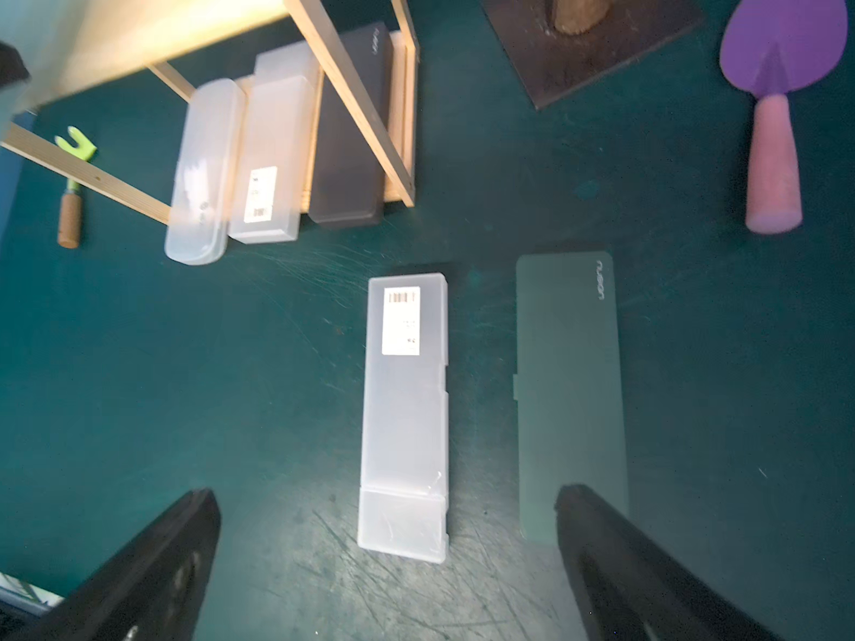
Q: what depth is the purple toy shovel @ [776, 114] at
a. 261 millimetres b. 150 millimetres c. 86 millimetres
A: a. 261 millimetres
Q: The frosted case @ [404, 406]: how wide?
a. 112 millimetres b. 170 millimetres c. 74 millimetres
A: c. 74 millimetres
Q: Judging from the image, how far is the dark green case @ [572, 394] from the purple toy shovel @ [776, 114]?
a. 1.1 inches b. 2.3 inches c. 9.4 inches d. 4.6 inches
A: c. 9.4 inches
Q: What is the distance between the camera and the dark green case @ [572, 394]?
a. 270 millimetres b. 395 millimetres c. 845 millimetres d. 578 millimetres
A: a. 270 millimetres
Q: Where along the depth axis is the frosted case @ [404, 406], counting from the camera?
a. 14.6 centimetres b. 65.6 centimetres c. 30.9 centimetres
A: c. 30.9 centimetres
